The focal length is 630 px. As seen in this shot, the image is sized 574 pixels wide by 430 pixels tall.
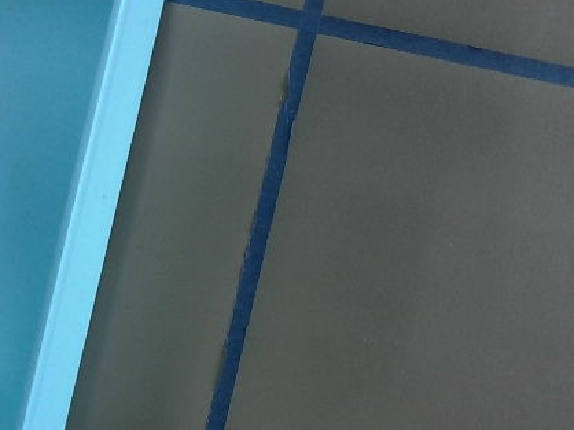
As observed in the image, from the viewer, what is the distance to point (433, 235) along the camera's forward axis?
1.149 feet

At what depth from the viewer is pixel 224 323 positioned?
345 millimetres

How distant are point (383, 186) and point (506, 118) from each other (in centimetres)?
7.4

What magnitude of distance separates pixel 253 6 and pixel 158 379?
0.211 metres

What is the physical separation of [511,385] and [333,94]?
184 millimetres

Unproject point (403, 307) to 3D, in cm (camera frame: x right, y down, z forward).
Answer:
(6.3, 5.0, 34.8)

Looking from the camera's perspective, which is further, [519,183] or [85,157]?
[519,183]

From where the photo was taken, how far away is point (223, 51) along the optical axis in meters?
0.349

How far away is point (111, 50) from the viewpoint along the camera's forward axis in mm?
238

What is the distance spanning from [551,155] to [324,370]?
0.167 meters

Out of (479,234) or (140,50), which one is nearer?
(140,50)

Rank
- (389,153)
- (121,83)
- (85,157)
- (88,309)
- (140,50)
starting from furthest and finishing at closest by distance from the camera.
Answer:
(389,153), (88,309), (140,50), (121,83), (85,157)

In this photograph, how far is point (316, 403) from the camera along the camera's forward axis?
1.132ft

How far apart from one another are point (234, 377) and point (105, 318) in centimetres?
7.8

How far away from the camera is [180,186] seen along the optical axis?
346mm

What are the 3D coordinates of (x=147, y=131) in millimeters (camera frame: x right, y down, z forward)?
(-77, -46, 346)

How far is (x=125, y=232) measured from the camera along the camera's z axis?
13.55 inches

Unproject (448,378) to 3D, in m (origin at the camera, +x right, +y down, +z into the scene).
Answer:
(0.087, 0.089, 0.348)

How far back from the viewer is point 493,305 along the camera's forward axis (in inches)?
13.79

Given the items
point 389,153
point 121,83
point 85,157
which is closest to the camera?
point 85,157

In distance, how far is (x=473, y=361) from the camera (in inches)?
13.73

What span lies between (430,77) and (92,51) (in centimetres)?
18.4

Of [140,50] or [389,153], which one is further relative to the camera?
[389,153]
